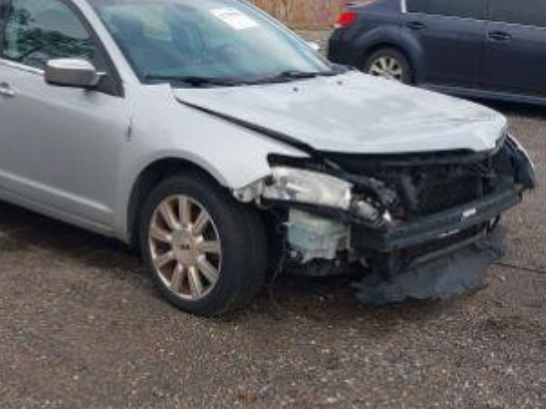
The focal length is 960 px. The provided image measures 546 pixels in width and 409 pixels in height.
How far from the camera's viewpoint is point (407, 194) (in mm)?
4387

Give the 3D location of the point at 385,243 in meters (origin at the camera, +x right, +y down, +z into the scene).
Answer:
(0.49, 0.17, 4.21)

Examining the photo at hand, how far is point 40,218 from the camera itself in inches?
241

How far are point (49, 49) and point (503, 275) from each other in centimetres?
280

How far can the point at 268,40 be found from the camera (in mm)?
5759

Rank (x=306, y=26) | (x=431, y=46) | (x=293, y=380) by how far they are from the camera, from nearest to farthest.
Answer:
(x=293, y=380) < (x=431, y=46) < (x=306, y=26)

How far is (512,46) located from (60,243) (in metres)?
6.10

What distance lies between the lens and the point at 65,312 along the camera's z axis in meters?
4.61

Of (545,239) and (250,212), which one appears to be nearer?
(250,212)

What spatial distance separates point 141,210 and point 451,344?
62.7 inches

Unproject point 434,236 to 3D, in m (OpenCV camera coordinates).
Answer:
(0.74, 0.14, 4.46)

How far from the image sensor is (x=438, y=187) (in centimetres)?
462

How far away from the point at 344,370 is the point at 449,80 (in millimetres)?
6911

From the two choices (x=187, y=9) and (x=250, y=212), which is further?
(x=187, y=9)

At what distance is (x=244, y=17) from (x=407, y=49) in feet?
17.0

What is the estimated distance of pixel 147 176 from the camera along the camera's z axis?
4694 millimetres

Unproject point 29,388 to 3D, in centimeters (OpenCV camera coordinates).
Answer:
(-98, 74, 385)

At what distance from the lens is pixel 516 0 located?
1019 centimetres

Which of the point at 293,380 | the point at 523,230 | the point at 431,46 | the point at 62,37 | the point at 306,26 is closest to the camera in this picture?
the point at 293,380

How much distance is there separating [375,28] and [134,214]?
6789 millimetres

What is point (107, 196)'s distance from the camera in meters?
4.85

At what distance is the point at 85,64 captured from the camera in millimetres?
4784

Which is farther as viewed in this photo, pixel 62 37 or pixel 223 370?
pixel 62 37
